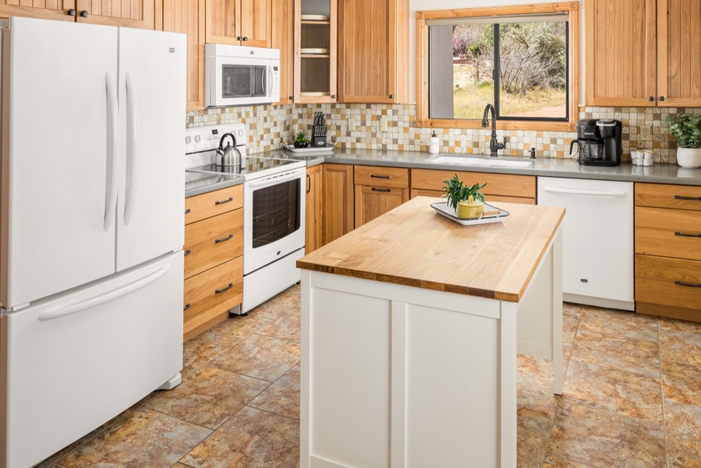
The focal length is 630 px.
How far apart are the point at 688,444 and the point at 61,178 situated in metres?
2.68

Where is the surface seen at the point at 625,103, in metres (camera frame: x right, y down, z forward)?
(1.87, -0.89, 4.23)

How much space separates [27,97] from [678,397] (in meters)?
3.05

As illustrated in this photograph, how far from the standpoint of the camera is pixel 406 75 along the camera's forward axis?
5.11m

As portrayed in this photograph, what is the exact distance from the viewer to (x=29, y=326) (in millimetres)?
2318

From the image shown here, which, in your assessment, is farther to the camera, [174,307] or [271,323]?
[271,323]

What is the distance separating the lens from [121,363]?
108 inches

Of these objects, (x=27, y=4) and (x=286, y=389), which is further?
(x=286, y=389)

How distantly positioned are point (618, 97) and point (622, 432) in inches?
96.2

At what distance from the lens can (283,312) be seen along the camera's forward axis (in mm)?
4201

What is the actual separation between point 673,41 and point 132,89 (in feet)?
11.0

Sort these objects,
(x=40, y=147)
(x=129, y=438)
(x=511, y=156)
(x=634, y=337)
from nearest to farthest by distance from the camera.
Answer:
(x=40, y=147) < (x=129, y=438) < (x=634, y=337) < (x=511, y=156)

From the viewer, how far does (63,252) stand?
2.41 m

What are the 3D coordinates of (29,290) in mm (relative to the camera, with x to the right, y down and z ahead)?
(-1149, 201, 2307)

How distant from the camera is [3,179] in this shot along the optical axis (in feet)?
7.27

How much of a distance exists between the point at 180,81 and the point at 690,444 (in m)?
2.69

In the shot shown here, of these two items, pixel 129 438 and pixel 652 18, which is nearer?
pixel 129 438

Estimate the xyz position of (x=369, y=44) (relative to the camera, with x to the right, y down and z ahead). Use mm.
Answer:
(155, -1510, 4974)

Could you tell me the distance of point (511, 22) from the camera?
4806mm

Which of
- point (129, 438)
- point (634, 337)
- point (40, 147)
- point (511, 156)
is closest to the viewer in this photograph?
point (40, 147)

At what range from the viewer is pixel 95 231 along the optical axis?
99.5 inches

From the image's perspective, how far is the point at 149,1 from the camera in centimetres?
321

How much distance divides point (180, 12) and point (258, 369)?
85.6 inches
